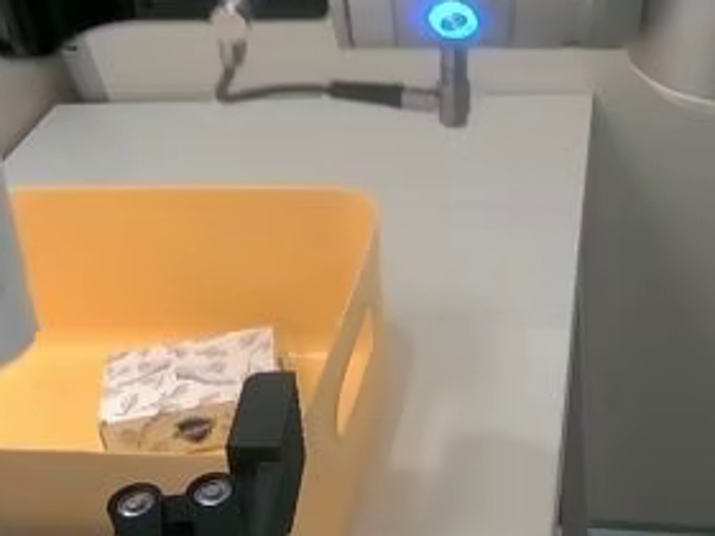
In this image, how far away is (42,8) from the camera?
278mm

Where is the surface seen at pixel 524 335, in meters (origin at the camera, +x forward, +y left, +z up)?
(0.582, -0.099, -0.040)

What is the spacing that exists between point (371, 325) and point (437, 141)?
1.037 feet

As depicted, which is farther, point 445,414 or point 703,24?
point 445,414

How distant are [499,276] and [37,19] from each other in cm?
40.0

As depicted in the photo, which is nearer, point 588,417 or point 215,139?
point 215,139

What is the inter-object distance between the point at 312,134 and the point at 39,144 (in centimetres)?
22.1

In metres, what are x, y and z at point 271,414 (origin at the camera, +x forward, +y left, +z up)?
(0.168, 0.014, -0.024)

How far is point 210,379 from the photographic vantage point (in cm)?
47.7

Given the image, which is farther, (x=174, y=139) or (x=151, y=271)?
(x=174, y=139)

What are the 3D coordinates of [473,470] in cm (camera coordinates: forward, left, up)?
(50.5, -6.0, -10.3)

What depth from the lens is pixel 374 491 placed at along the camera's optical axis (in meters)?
0.51

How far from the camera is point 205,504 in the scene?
15.2 cm

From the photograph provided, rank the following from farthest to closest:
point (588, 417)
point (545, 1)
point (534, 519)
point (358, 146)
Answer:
point (588, 417)
point (358, 146)
point (534, 519)
point (545, 1)

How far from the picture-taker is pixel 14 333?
389mm

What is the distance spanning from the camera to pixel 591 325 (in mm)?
961

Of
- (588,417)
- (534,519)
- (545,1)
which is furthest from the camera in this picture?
(588,417)

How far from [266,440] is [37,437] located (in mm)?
413

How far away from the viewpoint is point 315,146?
0.80 metres

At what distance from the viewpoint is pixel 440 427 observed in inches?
21.01

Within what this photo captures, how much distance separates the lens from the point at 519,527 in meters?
0.47

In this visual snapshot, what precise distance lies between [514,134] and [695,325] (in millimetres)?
305

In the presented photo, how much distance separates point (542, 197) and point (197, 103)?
33.5 cm
